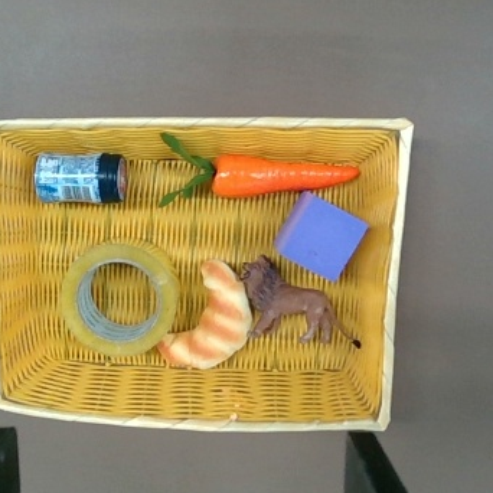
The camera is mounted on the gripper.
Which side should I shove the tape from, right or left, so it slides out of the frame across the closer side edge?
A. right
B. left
A.
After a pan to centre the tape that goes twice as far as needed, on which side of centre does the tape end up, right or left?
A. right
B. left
A.
